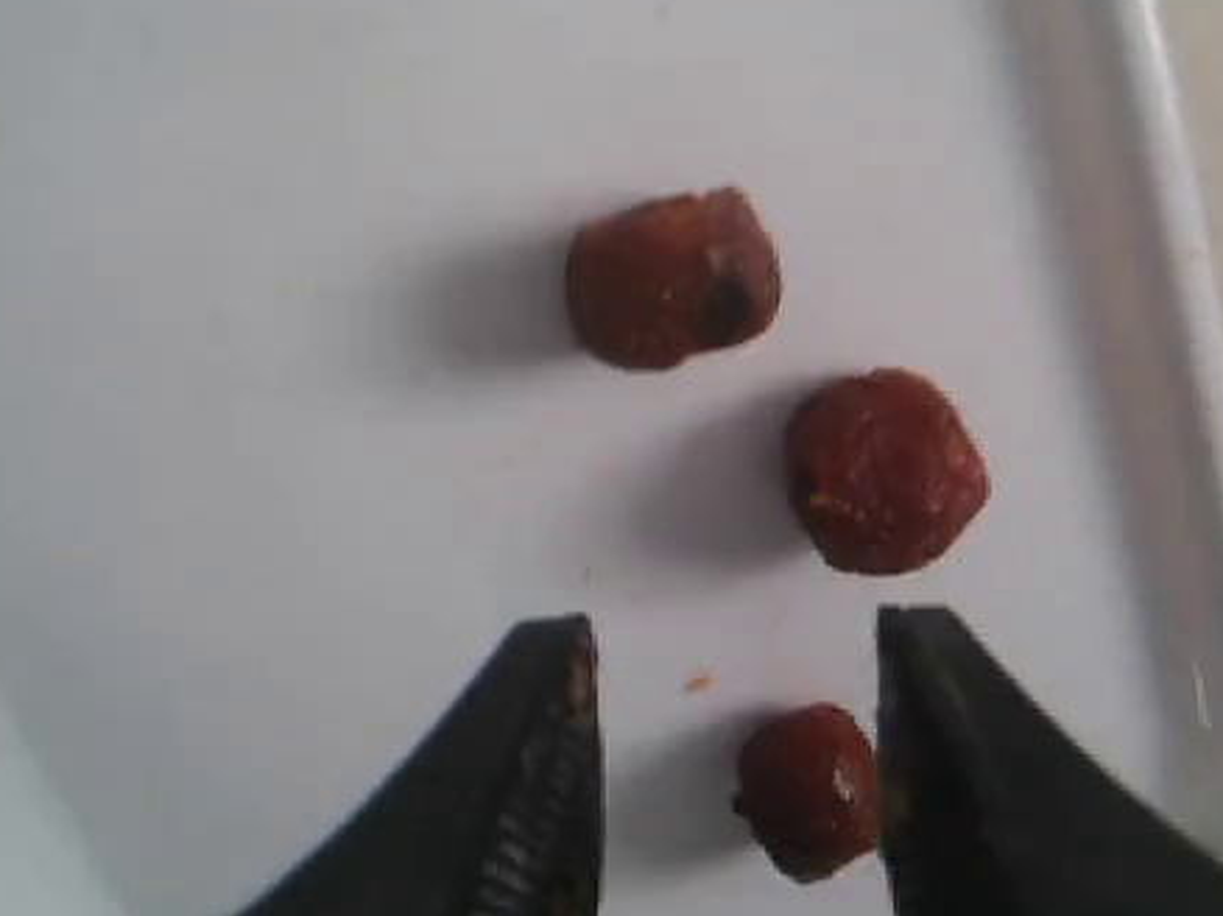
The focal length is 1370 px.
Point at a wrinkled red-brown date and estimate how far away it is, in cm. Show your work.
Position in the image: (883, 459)
Endpoints: (834, 383), (929, 560)
Size in the image = sqrt((929 - 834)**2 + (560 - 383)**2) = 201 px
Real size ~ 2.7 cm
Distance from the camera = focal length * real size / size in the image = 1370 * 2.7 / 201 = 18.4 cm
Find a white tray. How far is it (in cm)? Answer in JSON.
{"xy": [247, 62], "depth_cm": 16.7}
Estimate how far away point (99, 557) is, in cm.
17.6
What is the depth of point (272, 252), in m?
0.173
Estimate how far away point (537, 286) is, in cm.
18.3
